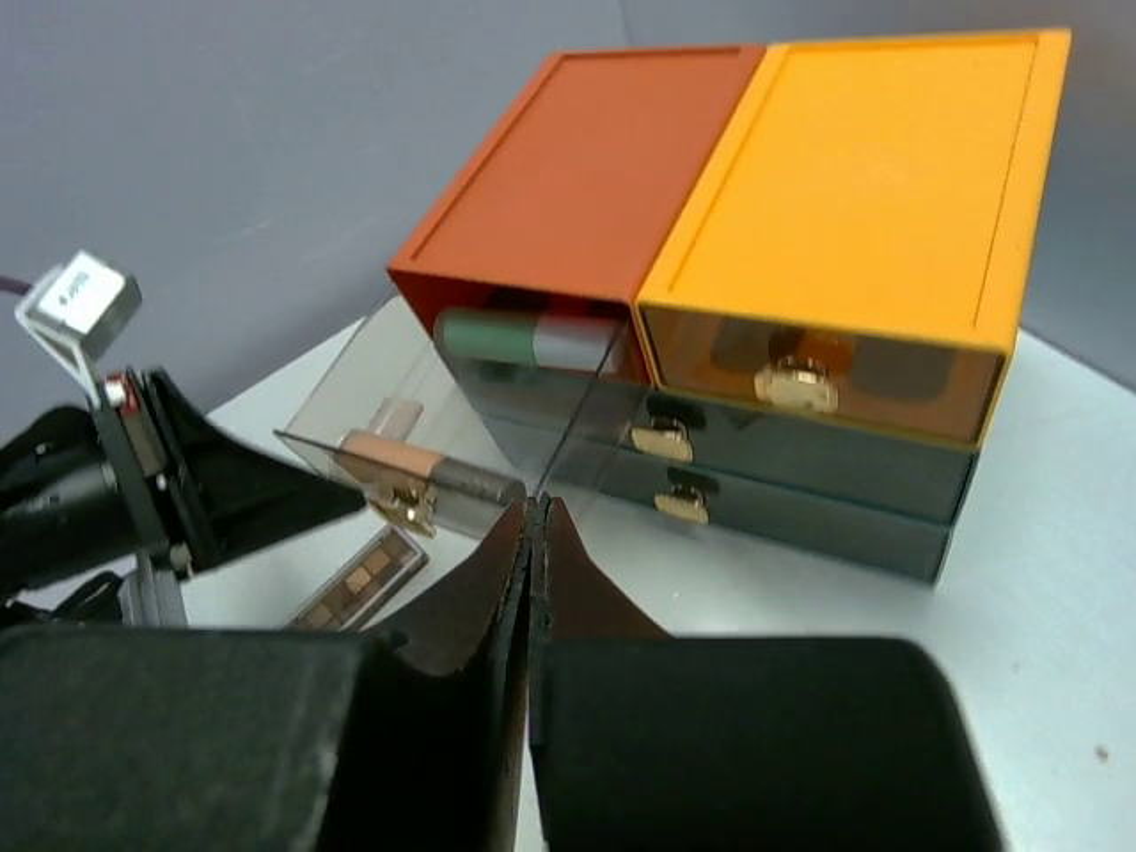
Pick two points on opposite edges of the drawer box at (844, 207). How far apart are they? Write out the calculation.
True span: about 16.2 cm
Edge pixels: (698, 181), (1032, 242)
Span in pixels = sqrt((1032 - 698)^2 + (242 - 181)^2) = 340 px
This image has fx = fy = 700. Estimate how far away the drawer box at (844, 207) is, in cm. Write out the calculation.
Depth = focal length * true span / span in pixels = 700 * 16.2 / 340 = 33.4 cm
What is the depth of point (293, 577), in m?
0.600
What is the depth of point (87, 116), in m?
0.582
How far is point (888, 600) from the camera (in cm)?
45.2
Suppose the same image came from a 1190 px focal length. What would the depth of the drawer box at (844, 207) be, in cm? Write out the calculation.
Depth = focal length * true span / span in pixels = 1190 * 16.2 / 340 = 56.7 cm
